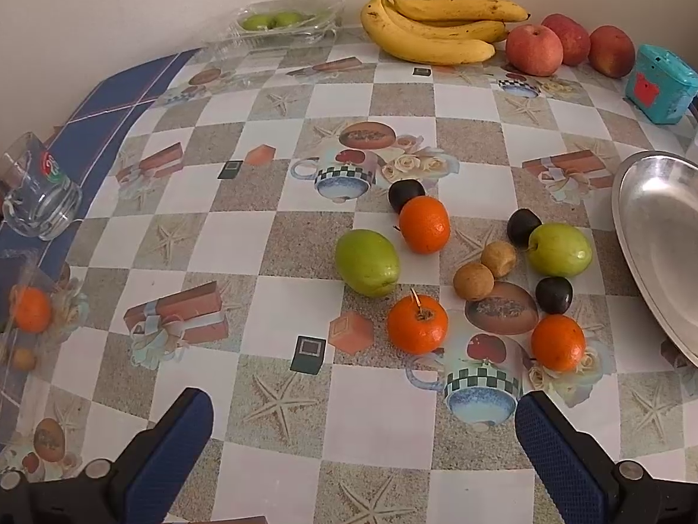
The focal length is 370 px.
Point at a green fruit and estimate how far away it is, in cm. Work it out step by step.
Position in the image: (366, 258)
Edge pixels: (367, 229), (367, 296)
Apparent span = 296 - 229 = 67 px
True span ≈ 4.4 cm
Distance from the camera = focal length × true span / apparent span = 370 × 4.4 / 67 = 24.3 cm
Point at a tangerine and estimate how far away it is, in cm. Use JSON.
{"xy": [557, 341], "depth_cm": 19.6}
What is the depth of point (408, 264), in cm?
26.0
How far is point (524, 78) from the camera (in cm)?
36.1
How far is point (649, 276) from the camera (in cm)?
23.4
